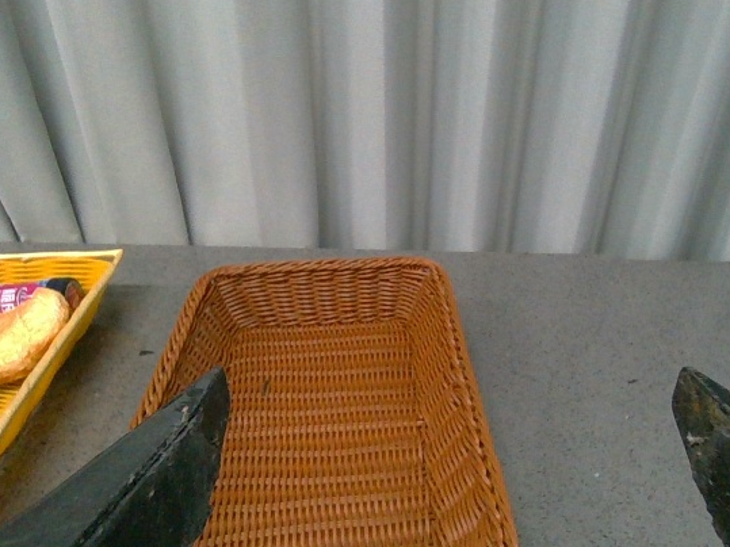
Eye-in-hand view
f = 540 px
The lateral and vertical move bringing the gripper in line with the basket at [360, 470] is 34 millimeters to the left and 262 millimeters down.
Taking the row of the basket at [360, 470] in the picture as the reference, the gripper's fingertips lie above it.
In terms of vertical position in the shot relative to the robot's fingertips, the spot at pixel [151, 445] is further down.
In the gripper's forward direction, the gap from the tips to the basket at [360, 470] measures 188 millimeters.
